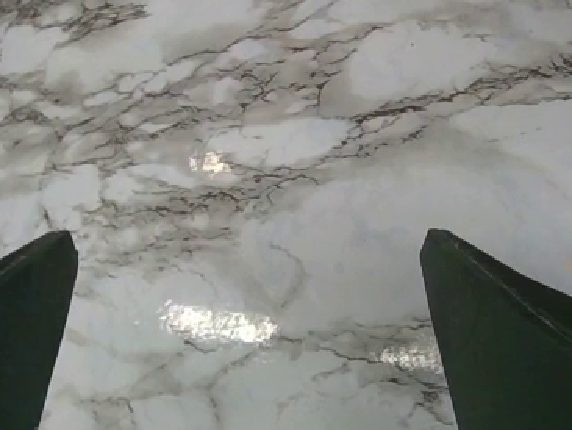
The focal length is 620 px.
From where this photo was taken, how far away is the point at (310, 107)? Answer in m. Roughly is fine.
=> Approx. 0.30 m.
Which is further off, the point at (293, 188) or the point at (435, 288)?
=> The point at (293, 188).
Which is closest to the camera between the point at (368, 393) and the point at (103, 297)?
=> The point at (368, 393).
